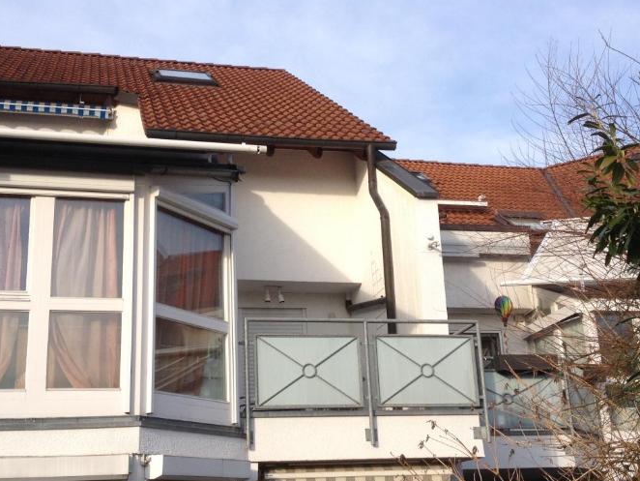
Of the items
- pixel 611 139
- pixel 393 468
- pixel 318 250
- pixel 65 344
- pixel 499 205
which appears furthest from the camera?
pixel 499 205

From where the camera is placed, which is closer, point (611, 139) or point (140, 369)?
point (611, 139)

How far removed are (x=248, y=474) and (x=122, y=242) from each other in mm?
2957

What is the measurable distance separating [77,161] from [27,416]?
2646mm

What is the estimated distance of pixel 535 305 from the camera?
1725cm

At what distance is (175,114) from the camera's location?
13.6 meters

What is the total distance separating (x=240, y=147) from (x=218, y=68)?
9.44m

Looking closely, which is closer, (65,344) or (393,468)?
(65,344)

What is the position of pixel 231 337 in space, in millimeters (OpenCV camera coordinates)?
(-1019, 1114, 10919)

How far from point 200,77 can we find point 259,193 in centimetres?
402

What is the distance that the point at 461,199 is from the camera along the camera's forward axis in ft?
64.3

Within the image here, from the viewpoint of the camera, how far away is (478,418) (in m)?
11.6

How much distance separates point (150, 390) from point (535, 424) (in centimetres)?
492

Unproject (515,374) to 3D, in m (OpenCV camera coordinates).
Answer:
(2.45, 1.67, 11.79)

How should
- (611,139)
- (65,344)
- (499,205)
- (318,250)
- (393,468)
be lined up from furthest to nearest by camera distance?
(499,205) > (318,250) > (393,468) > (65,344) > (611,139)

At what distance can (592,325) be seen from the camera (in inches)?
561

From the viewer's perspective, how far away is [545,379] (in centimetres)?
1325

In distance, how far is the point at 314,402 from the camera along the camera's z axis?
11.1m

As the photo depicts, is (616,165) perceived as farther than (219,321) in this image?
No

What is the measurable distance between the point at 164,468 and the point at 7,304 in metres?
2.25

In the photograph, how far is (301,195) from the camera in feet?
46.6

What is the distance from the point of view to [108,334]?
31.8 ft

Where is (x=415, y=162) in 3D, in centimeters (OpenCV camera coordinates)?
(222, -182, 2201)
